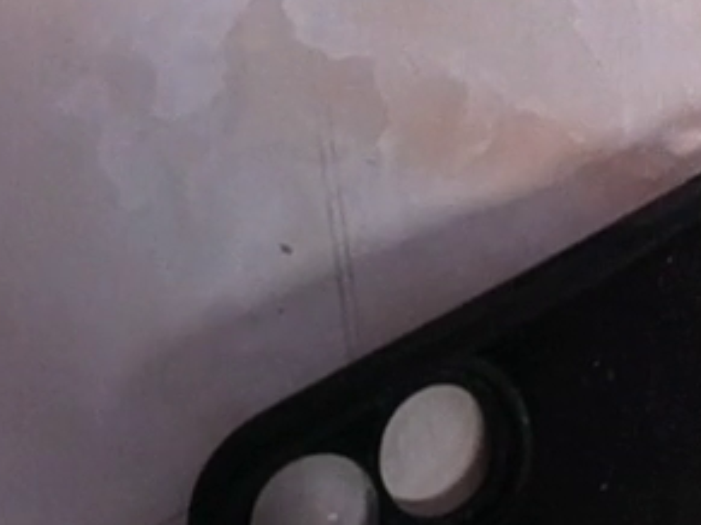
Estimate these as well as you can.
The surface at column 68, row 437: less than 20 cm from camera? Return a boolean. True
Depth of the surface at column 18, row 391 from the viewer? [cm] Its depth is about 8.4 cm.
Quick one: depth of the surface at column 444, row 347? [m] Somewhere near 0.100 m.
